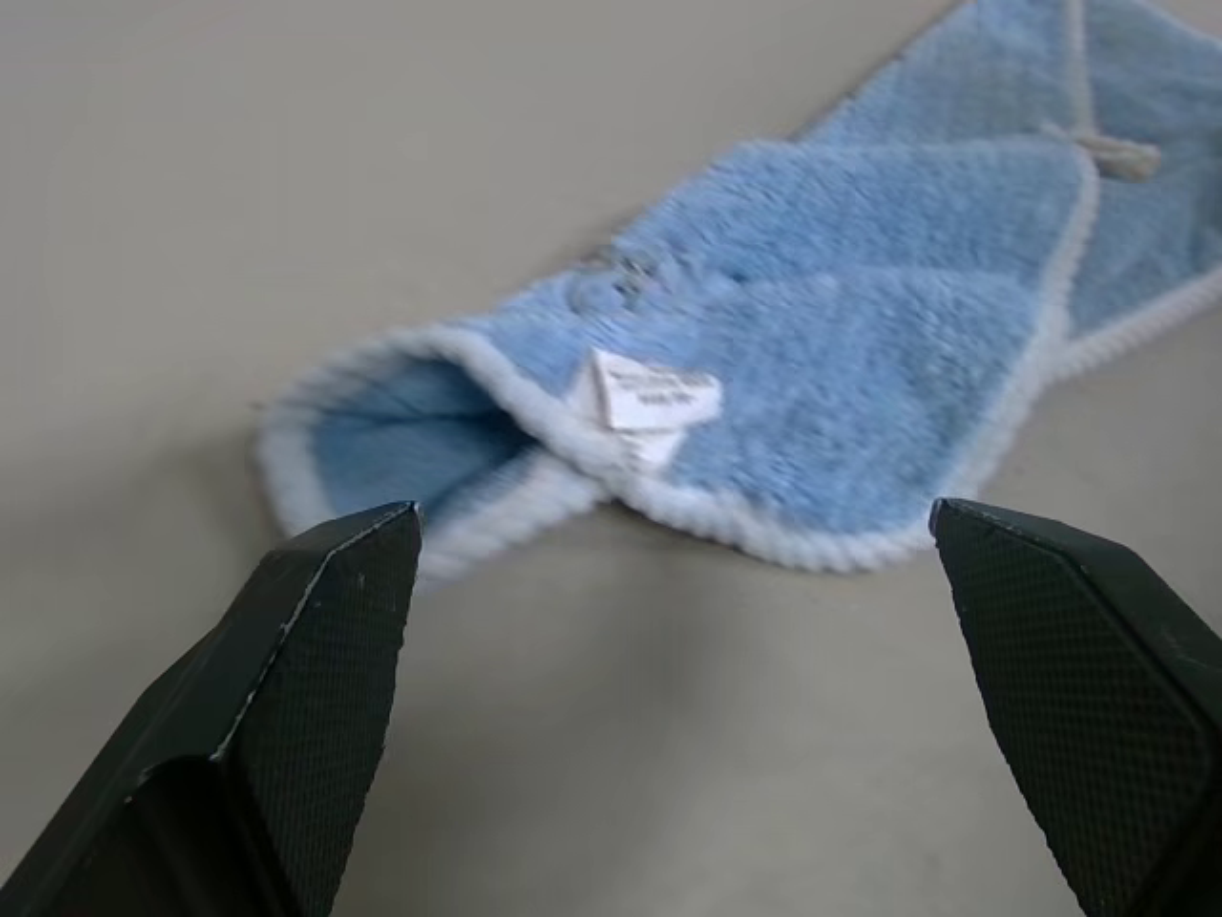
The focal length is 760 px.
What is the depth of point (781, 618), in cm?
14.6
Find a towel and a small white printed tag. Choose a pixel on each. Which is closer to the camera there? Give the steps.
Towel: pixel (812, 348), depth ≈ 16.4 cm
Small white printed tag: pixel (642, 396), depth ≈ 14.3 cm
Comparison: 14.3 < 16.4
Closer to the camera: small white printed tag
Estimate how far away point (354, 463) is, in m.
0.14
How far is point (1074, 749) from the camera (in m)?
0.07
